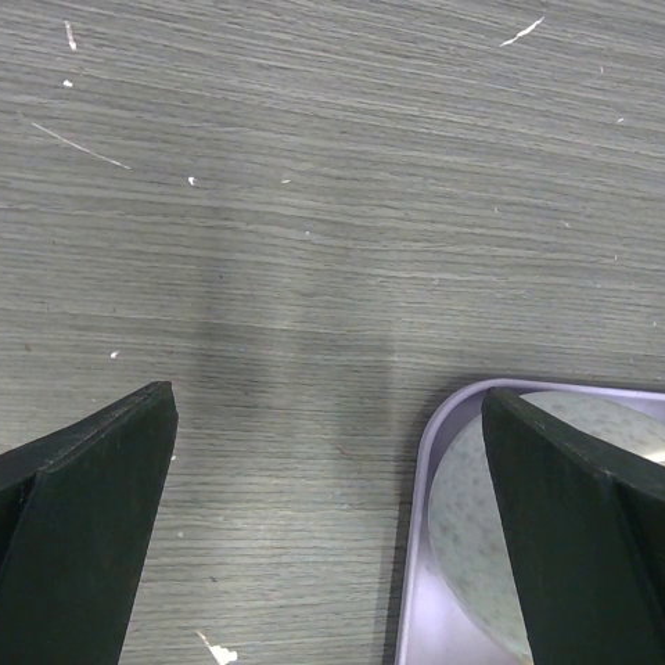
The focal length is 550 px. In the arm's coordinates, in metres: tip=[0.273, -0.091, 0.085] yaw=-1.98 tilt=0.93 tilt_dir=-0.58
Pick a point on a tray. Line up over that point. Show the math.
Tray: at (438, 633)
Going straight down, the gripper lands at: (289, 382)
Offset right in the image ≈ 0.064 m
Offset up in the image ≈ -0.107 m
Image right, in the arm's axes = (cos(yaw), sin(yaw)) = (cos(-1.98), sin(-1.98)) = (-0.398, -0.917)
Image up, in the arm's axes = (-sin(yaw), cos(yaw)) = (0.917, -0.398)
Move = offset right × image right + offset up × image up = 0.064 × (-0.398, -0.917) + (-0.107) × (0.917, -0.398) = (-0.124, -0.016) m
Target = tip + move = (0.273, -0.091) + (-0.124, -0.016) = (0.149, -0.107) m
Length of the move = √((-0.124)² + (-0.016)²) = 0.125 m
Lined up before moving (within 0.02 m)? 0.125 ≥ 0.02, so no
